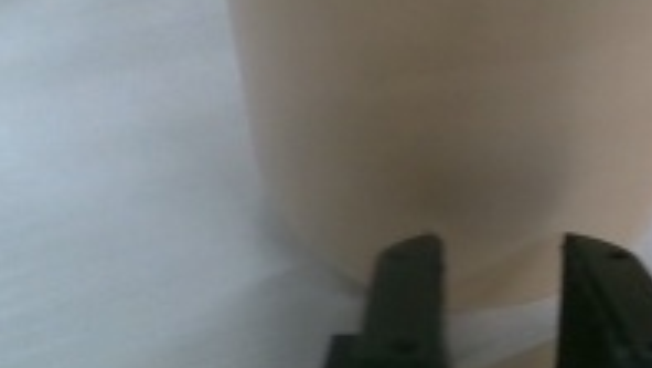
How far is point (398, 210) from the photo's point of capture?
103 millimetres

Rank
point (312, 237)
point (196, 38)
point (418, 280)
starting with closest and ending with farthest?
point (418, 280)
point (312, 237)
point (196, 38)

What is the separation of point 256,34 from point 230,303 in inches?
2.08

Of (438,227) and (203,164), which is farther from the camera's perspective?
(203,164)

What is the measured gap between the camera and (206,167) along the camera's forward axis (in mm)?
160

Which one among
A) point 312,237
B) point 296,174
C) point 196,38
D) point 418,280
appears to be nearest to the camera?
point 418,280

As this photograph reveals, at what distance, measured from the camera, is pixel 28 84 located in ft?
0.579

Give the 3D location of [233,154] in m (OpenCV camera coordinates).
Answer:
(-0.019, -0.006, 0.162)

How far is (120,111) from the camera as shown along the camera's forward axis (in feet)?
0.559

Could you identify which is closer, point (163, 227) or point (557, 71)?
point (557, 71)

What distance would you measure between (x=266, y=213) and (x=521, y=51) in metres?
0.073

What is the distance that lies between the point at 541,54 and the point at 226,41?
103mm

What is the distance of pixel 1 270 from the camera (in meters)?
0.147

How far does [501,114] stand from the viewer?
0.103 meters

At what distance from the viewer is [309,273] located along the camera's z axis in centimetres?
14.3

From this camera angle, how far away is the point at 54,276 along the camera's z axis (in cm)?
14.5

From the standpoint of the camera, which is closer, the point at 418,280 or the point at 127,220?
the point at 418,280

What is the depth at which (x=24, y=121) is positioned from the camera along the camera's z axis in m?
0.170

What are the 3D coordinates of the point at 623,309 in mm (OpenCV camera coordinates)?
(34, 14, 78)

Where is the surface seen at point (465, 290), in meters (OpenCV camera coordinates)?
(0.025, 0.019, 0.125)

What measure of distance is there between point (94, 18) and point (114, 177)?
5.0cm
